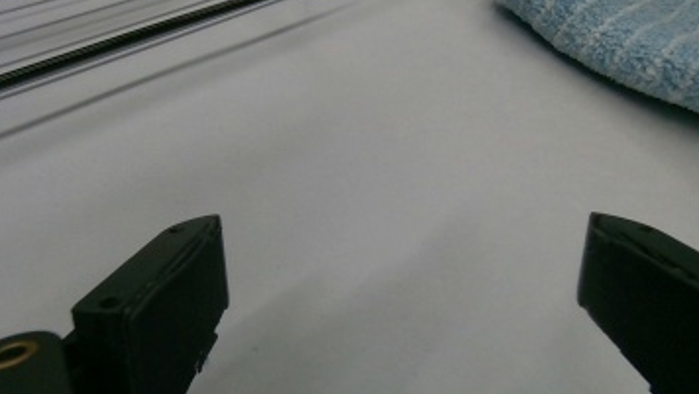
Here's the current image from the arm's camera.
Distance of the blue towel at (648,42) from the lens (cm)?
18.3

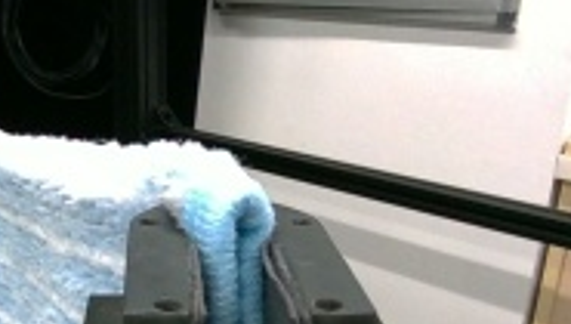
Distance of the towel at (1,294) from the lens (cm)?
16.3

